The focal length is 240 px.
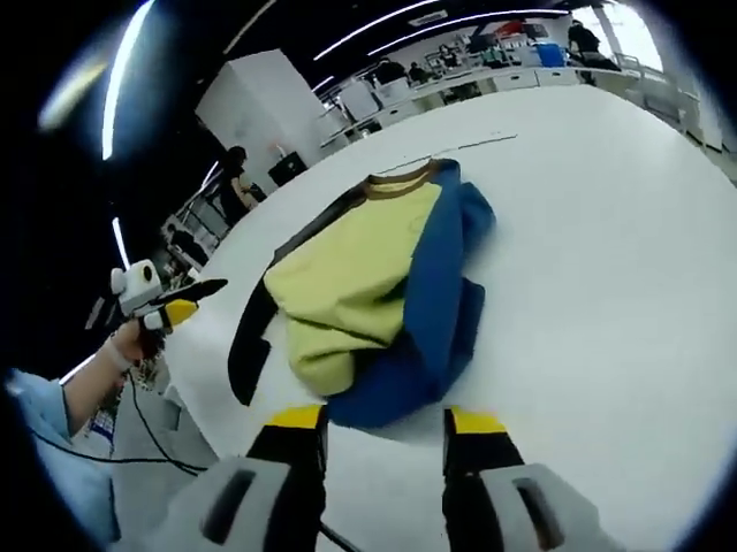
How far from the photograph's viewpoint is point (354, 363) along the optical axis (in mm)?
180

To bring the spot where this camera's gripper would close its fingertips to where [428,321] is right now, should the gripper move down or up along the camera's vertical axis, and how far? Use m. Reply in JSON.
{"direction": "up", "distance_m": 0.041}

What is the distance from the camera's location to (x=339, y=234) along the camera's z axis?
34.0cm

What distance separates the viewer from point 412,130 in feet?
2.045

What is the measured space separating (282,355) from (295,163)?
2.654m

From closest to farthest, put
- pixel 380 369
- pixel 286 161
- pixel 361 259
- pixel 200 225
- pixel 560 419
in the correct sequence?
pixel 560 419, pixel 380 369, pixel 361 259, pixel 286 161, pixel 200 225

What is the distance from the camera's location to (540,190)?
20.4 cm

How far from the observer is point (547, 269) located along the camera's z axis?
0.153 metres

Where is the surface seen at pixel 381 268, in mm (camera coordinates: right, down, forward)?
(0, -23, 205)

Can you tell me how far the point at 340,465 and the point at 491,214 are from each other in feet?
0.800

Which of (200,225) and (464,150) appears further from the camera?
(200,225)

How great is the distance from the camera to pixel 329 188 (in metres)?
0.612

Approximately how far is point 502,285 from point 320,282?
17.0cm

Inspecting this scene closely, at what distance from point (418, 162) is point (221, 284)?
41.1 centimetres

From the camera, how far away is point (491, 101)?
53.2 cm

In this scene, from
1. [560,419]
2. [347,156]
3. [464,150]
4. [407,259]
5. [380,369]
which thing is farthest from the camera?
[347,156]

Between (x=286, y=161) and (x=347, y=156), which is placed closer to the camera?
(x=347, y=156)

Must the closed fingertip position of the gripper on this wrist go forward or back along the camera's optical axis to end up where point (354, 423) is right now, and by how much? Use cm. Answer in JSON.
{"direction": "forward", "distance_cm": 3.0}

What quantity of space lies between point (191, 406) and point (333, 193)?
56.5 cm

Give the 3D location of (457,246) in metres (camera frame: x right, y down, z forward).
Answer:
(0.053, -0.034, 0.161)

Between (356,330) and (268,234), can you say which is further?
(268,234)

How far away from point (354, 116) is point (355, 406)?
2587mm

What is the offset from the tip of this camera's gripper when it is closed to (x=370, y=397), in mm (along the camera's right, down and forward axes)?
(-20, 17, 35)

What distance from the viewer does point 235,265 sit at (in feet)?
2.271

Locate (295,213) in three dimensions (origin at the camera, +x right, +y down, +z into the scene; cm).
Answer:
(-24.7, -23.5, 63.3)

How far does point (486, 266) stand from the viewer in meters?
0.187

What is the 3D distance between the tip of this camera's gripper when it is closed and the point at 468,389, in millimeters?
43
